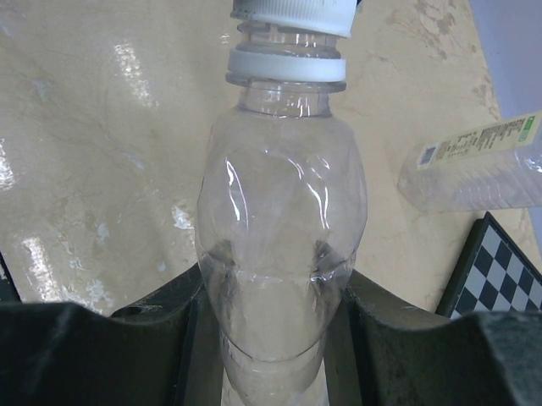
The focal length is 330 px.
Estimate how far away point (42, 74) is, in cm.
27.9
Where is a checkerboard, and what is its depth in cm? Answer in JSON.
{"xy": [494, 278], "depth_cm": 49.0}
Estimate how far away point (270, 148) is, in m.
0.080
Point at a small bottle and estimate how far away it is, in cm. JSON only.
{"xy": [484, 168], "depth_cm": 34.2}
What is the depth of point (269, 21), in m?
0.072
